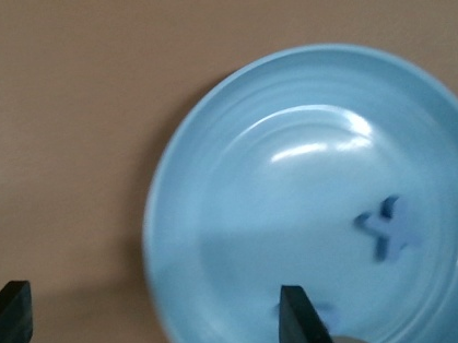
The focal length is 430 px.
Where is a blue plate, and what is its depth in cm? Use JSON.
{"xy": [294, 151], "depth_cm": 23.9}
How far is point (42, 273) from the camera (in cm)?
22.7
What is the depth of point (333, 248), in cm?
24.0
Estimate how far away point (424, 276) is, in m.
0.242
